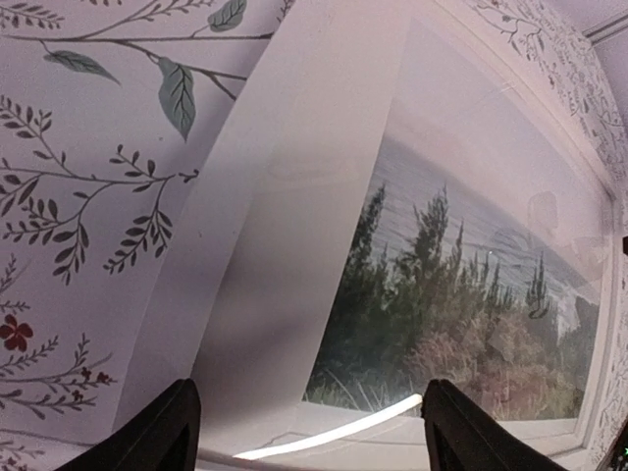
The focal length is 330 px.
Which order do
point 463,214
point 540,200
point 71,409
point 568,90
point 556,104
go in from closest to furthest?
point 71,409 < point 463,214 < point 540,200 < point 556,104 < point 568,90

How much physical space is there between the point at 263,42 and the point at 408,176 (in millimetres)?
97

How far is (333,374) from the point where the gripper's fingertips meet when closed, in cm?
4.1

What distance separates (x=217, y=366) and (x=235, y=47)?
5.36 inches

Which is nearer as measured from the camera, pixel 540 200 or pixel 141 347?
pixel 141 347

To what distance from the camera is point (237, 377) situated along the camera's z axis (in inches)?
4.61

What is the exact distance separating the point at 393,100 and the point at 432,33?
8.2cm

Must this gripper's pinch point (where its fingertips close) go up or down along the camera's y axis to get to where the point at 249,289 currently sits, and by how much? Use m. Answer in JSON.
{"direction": "up", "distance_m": 0.029}

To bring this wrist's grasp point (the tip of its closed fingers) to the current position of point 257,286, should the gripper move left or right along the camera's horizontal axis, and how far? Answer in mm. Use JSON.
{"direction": "left", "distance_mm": 21}

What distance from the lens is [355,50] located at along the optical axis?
0.533 feet

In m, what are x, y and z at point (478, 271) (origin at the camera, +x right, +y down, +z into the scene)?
(0.097, 0.023, 0.176)

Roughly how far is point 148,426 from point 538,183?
0.281 metres

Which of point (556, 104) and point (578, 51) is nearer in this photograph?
point (556, 104)

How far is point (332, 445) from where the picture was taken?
0.127 meters

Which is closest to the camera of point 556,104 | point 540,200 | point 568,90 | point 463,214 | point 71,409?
point 71,409

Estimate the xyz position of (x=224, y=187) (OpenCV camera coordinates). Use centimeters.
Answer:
(-3.4, -1.7, 12.6)

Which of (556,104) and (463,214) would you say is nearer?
(463,214)

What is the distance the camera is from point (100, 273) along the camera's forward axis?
0.103 meters

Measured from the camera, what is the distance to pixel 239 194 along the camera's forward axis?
0.128 metres

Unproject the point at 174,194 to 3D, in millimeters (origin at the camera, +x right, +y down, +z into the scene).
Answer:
(-51, -14, 118)

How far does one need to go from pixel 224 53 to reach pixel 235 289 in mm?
103

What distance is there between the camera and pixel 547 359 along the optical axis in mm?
202

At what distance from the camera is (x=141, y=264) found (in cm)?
11.0

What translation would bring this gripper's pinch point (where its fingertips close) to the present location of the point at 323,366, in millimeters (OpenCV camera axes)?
(5, 5, 38)

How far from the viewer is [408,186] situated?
0.162 metres

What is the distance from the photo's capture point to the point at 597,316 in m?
0.256

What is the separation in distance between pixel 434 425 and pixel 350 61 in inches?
6.53
